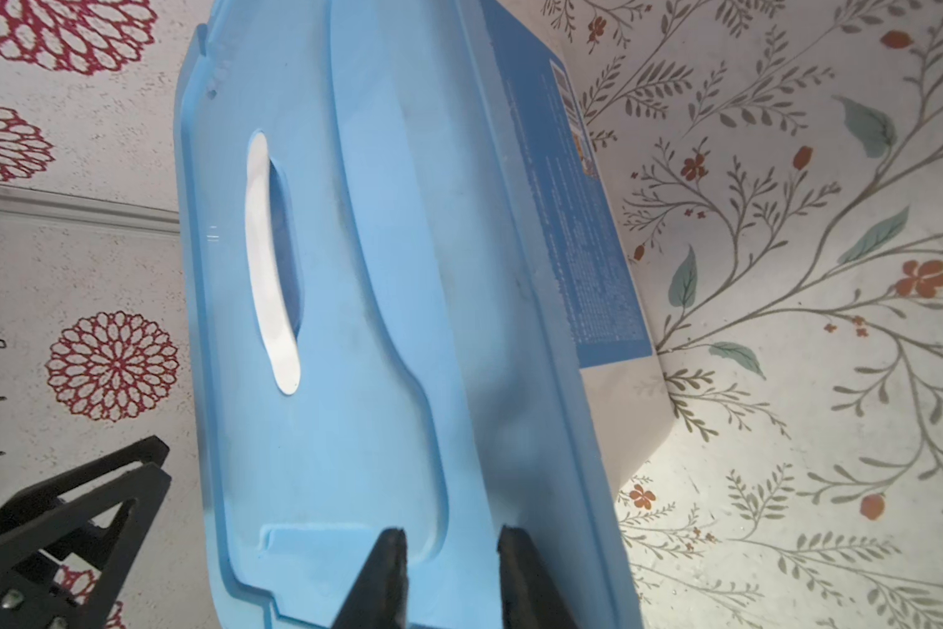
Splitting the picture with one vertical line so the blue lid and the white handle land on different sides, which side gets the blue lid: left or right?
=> right
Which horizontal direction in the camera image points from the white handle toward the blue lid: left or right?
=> right
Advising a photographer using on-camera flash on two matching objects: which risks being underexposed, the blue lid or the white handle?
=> the white handle
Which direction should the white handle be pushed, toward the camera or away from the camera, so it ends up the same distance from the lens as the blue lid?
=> toward the camera
